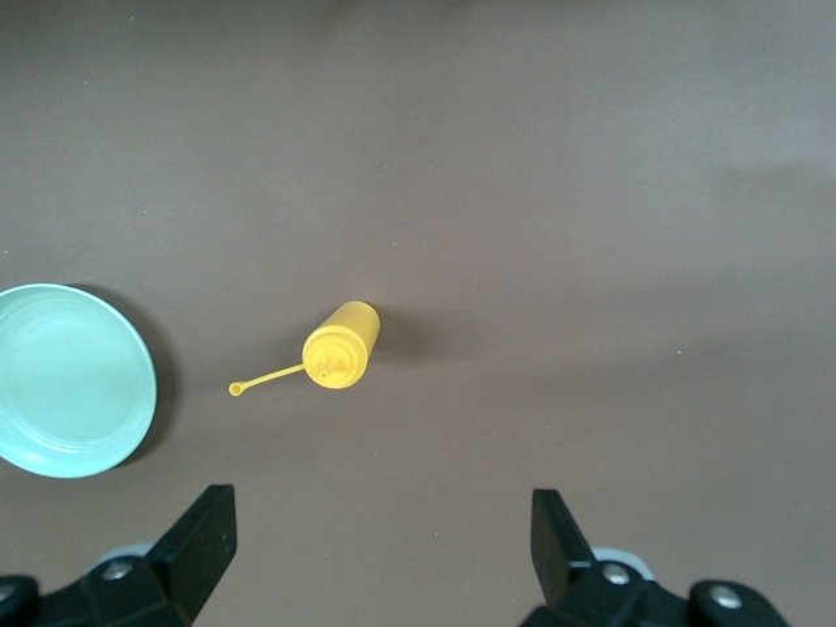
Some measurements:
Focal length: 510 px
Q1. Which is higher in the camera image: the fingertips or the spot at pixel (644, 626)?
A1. the fingertips

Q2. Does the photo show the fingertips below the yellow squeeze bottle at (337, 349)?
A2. yes

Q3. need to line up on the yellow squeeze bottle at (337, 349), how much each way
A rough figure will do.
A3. 5 cm to the left, then 1 cm up

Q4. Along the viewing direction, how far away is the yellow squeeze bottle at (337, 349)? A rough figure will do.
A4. 36 cm

